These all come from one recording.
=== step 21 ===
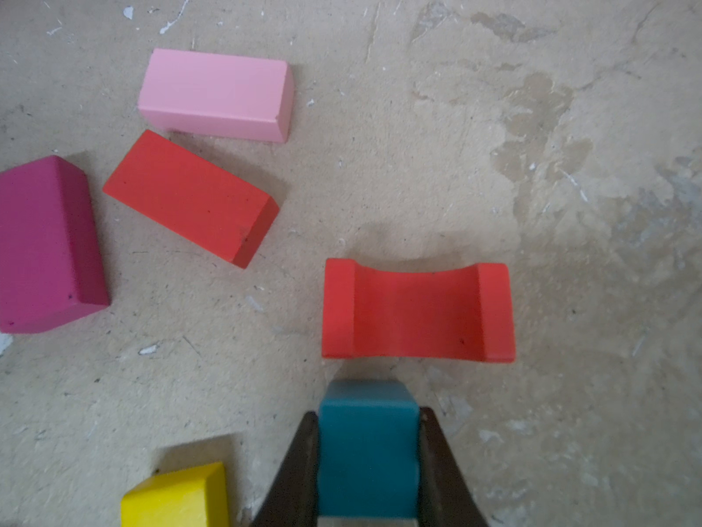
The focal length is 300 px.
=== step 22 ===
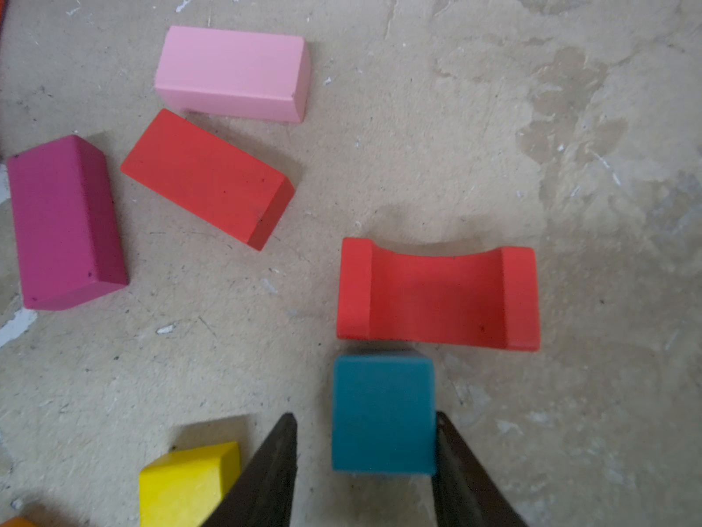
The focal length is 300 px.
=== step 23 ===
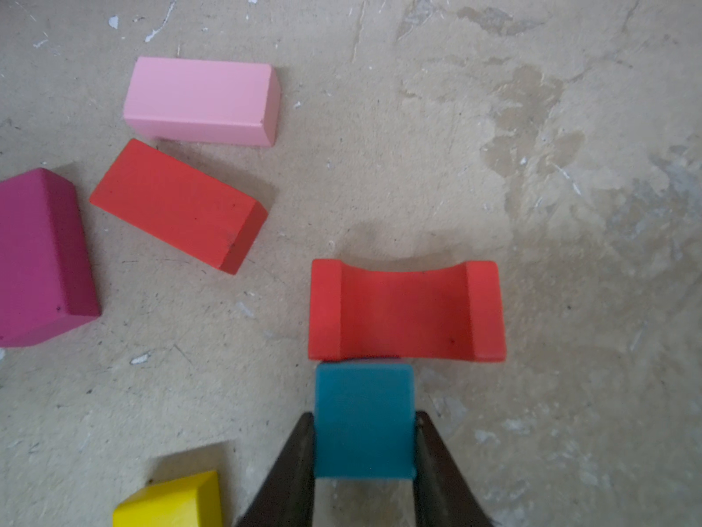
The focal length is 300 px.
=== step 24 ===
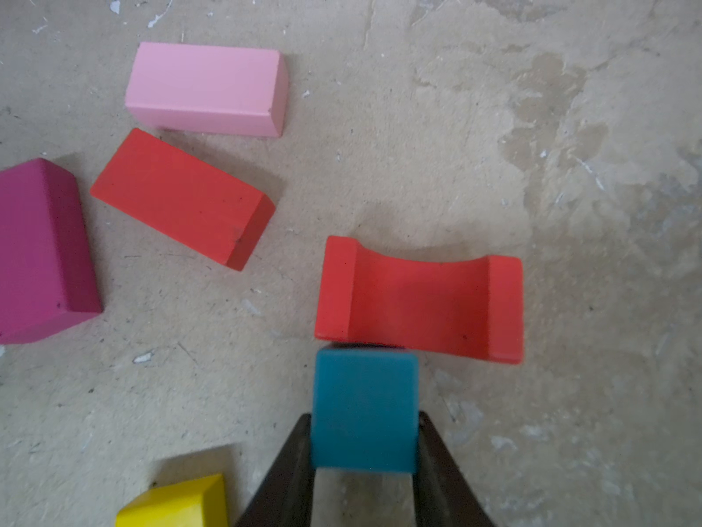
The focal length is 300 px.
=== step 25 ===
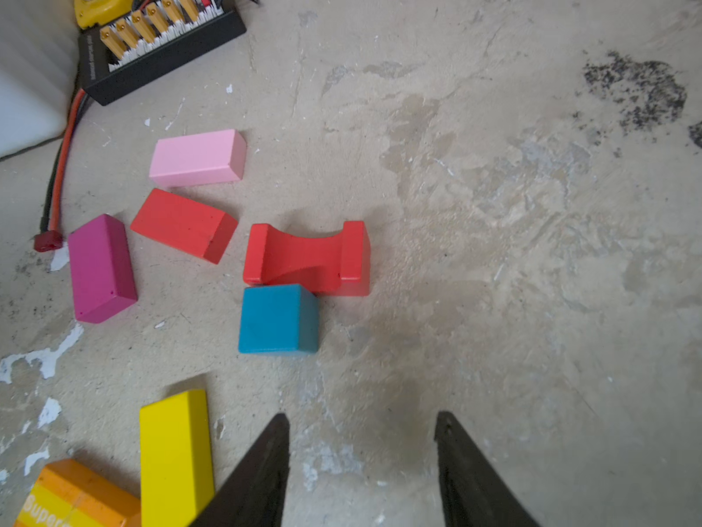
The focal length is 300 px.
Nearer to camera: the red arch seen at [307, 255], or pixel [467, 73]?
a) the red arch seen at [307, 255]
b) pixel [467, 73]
a
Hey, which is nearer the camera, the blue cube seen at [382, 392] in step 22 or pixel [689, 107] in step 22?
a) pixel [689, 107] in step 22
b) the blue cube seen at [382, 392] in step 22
b
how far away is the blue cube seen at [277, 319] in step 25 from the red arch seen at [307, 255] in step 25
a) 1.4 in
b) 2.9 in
a
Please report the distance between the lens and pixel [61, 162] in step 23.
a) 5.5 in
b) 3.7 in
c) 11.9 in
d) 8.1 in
a
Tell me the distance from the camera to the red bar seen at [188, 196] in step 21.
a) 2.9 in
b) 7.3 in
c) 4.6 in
c
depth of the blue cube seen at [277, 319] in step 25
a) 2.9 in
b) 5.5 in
b
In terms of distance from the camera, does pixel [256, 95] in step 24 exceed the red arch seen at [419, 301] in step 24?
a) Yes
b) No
a
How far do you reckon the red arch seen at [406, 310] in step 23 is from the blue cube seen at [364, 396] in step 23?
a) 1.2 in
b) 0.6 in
a
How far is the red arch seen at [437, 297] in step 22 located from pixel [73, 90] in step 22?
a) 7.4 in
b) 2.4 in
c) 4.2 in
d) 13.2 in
a
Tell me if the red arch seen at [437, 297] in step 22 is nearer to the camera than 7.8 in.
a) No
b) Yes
b
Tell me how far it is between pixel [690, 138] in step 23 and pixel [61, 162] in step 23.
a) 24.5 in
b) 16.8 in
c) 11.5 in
c
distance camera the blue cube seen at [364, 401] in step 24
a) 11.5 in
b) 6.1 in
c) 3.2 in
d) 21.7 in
c
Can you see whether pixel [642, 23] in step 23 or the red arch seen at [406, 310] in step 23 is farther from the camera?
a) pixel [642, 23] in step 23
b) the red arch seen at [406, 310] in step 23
a
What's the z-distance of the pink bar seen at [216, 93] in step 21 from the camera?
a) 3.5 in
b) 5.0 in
b
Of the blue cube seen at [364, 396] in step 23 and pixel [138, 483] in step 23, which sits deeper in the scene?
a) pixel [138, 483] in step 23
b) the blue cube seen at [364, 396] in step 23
a
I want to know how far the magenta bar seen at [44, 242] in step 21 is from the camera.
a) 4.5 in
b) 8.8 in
a
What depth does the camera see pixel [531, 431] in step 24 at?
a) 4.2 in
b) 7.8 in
a
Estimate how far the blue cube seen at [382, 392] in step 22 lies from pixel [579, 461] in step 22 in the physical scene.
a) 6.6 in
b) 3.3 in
b
